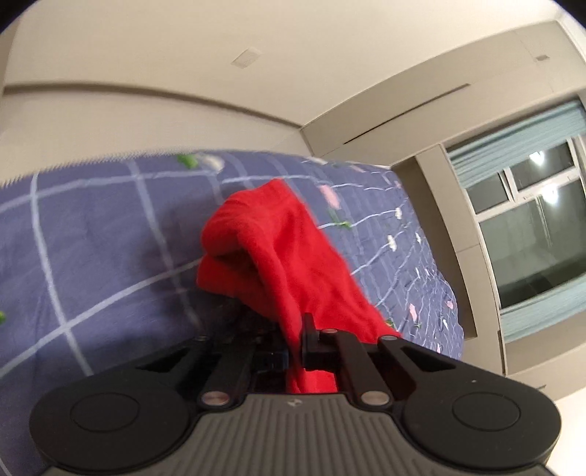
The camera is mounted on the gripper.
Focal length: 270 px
So how far away from us is the bed cover at column 91, row 238 in this picture? Use a full sentence. Along the camera's viewing axis, the bed cover at column 91, row 238 is 92 millimeters out.
So how far away from us is the spot at column 408, row 205 in this picture? Use a full sentence. Along the camera's viewing axis, the spot at column 408, row 205 is 1001 millimeters out.
So how far away from us is the spot at column 379, row 64 in this picture? Use a full sentence. Along the camera's viewing axis, the spot at column 379, row 64 is 1226 millimeters out.
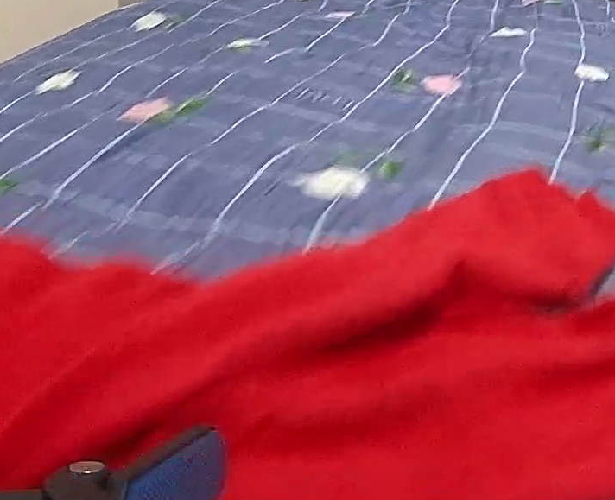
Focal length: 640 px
So how far away from us is the pants at column 341, row 362 in this picture? Use a full sentence. Along the camera's viewing axis, the pants at column 341, row 362 is 261 millimeters out.
So how far away from us is the spot at column 320, row 408 in this picture? Use a full sentence. Along the camera's viewing axis, the spot at column 320, row 408 is 240 millimeters out.
So how far away from us is the spot at column 202, row 218 in this picture? Use a full sentence. Along the camera's viewing axis, the spot at column 202, row 218 is 410 millimeters out.
